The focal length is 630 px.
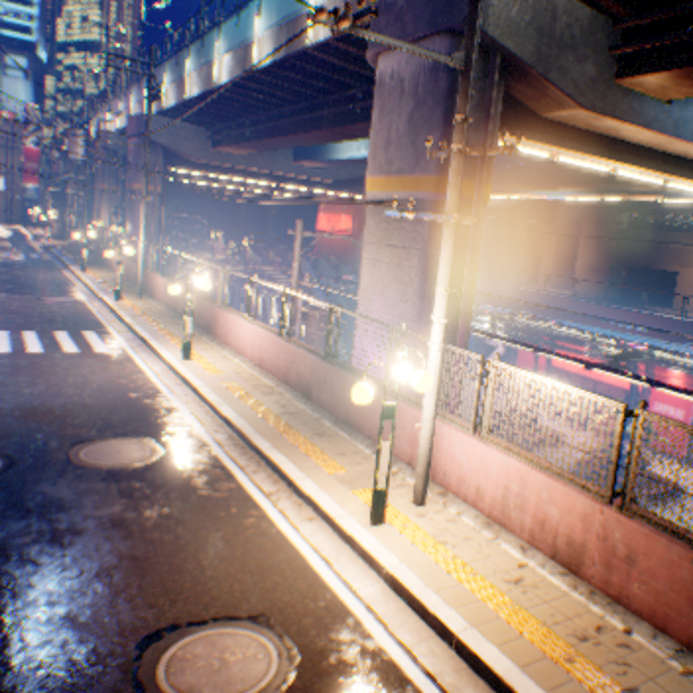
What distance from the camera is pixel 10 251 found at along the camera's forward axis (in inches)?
1826

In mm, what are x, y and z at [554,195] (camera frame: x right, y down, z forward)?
(15252, -11026, 43852)

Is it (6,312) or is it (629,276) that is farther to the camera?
(629,276)

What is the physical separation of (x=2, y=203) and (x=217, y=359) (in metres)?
73.7

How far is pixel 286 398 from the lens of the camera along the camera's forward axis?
1427 centimetres

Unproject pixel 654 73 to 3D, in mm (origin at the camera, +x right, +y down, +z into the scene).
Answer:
(6616, -5860, 12501)

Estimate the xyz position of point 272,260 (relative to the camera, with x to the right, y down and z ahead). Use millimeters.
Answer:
(-5617, -7041, 52183)

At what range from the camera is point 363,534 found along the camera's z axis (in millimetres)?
8217

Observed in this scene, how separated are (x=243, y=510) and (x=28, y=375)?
8.56m

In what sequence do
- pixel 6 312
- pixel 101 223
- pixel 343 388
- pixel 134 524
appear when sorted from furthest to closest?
pixel 101 223 > pixel 6 312 > pixel 343 388 > pixel 134 524

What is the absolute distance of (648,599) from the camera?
6439 millimetres

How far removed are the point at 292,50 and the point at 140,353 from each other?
11.0 m

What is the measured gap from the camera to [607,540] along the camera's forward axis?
6.92 metres

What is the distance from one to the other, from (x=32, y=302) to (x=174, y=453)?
56.6ft

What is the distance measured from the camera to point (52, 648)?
6269 mm

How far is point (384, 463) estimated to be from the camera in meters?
8.35

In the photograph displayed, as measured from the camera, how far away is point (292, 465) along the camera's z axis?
10.4 metres

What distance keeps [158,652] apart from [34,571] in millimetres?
2101

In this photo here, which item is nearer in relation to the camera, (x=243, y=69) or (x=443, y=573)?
(x=443, y=573)

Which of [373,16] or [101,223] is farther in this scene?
[101,223]

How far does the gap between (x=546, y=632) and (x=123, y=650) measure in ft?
13.3

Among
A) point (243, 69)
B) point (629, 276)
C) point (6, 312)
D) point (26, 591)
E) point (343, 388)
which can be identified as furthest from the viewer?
point (629, 276)

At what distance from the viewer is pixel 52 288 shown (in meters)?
29.9
